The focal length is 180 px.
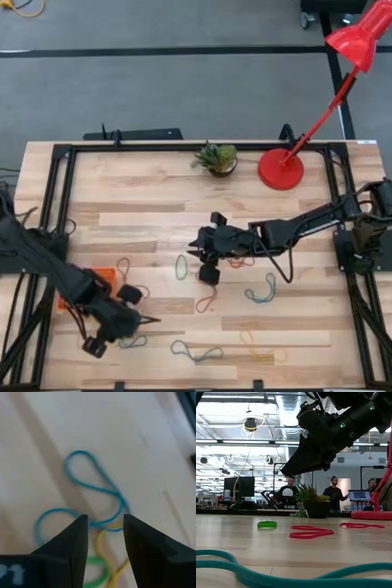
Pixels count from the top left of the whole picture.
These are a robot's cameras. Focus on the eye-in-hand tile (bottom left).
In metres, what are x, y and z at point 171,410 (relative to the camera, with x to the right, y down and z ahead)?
(0.070, -0.076, 0.171)

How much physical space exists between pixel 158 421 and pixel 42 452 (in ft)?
0.361

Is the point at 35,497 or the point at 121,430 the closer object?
the point at 35,497

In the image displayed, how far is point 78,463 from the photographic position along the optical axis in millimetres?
146

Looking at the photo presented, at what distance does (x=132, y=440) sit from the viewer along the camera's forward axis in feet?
0.523

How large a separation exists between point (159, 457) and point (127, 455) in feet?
0.105

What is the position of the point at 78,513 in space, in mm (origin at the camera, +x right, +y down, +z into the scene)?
(-16, 19, 145)

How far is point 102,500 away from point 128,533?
0.188ft

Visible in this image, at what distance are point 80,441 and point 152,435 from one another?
0.068 meters

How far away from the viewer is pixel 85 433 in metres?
0.149

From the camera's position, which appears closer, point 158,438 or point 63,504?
point 63,504

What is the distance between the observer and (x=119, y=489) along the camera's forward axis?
154 millimetres

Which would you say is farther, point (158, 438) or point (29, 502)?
point (158, 438)

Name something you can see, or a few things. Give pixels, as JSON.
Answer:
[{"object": "blue band", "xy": [96, 484]}]

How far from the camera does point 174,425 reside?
0.171 m

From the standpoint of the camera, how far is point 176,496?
0.551ft

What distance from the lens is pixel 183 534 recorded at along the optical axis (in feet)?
0.551

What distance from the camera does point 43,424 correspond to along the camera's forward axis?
0.462 ft
